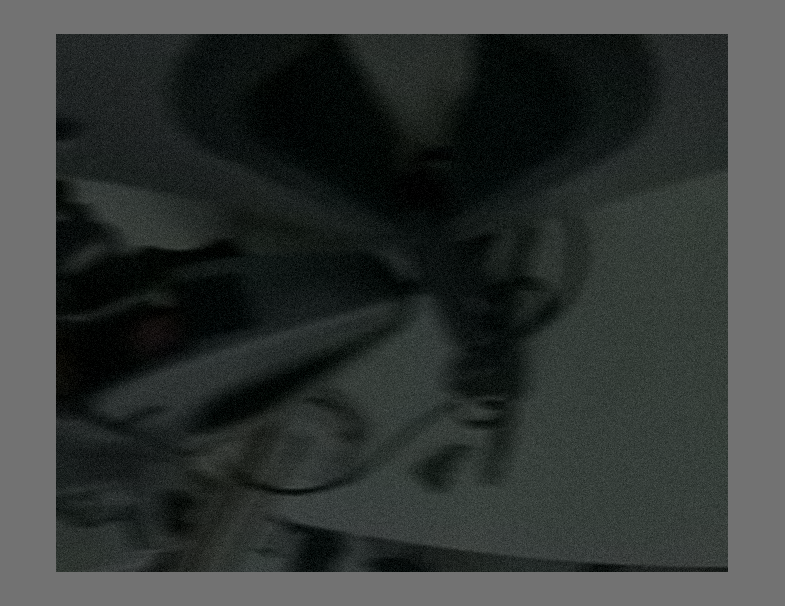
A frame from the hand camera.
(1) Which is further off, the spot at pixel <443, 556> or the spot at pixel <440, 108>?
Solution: The spot at pixel <443, 556> is further away.
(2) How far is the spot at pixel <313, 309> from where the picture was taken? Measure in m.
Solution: Looks like 0.106 m.
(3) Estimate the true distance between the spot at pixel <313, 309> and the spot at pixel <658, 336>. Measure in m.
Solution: Roughly 0.134 m in a straight line.
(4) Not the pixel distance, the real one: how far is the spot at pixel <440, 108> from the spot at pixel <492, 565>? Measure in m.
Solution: About 3.478 m, straight-line.
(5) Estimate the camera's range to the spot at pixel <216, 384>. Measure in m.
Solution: The depth is 0.099 m.
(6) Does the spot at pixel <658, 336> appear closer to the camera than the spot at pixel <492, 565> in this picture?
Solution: Yes.
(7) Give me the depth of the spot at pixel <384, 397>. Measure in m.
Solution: It's 0.223 m away.
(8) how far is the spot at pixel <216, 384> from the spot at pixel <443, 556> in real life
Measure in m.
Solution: Just about 3.446 m.
